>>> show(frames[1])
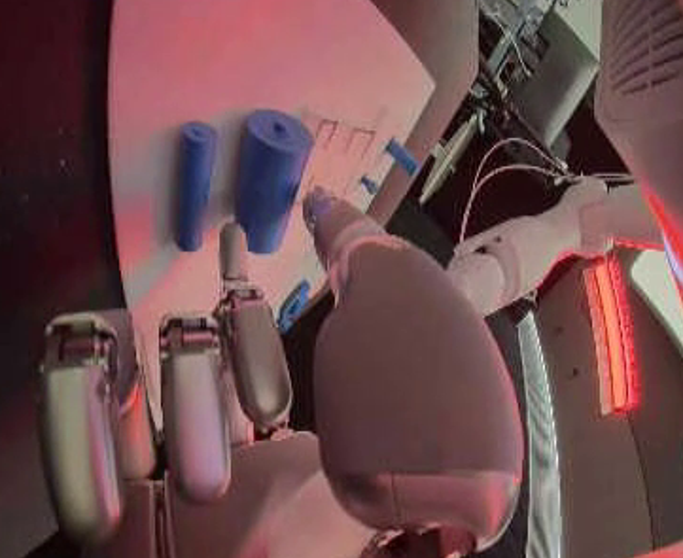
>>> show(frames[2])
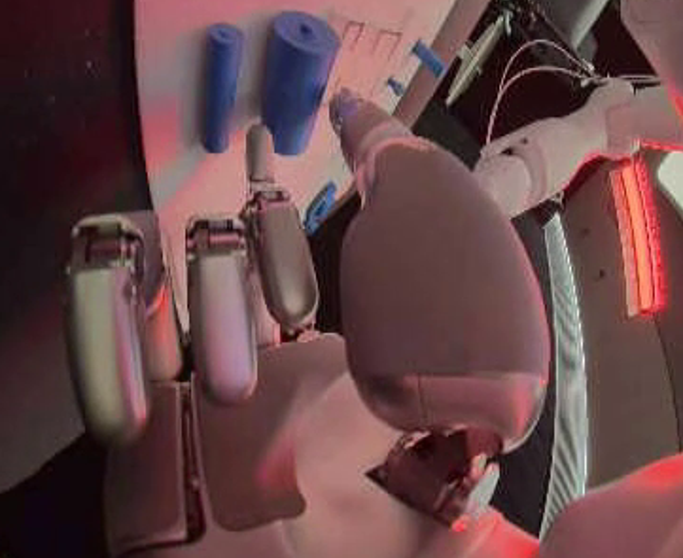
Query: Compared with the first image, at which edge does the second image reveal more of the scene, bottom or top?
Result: Bottom
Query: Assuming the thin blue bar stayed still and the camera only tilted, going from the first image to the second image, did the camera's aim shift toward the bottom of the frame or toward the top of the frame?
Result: Toward the bottom of the frame
